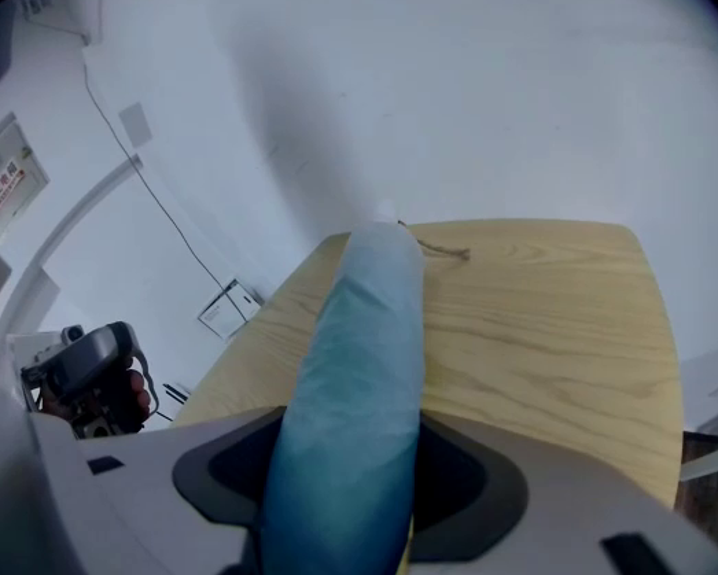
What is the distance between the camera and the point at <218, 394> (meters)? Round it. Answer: 0.28 metres
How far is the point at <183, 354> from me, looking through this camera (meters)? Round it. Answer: 0.85 metres
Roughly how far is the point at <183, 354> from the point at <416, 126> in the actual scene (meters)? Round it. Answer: 1.30 metres
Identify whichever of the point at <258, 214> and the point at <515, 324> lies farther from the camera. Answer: the point at <258, 214>
